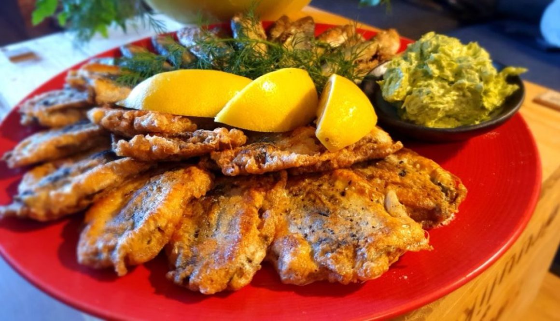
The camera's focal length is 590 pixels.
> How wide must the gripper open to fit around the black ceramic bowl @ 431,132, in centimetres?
That'd be about 8.2 centimetres.
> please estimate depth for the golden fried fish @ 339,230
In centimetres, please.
29.1 centimetres from the camera.
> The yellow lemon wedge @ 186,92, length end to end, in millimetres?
My estimate is 76 millimetres.
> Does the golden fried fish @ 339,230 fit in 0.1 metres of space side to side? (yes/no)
yes
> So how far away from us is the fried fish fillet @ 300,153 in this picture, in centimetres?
31.2 centimetres from the camera.
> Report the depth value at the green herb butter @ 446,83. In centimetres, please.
About 34.4 centimetres from the camera.
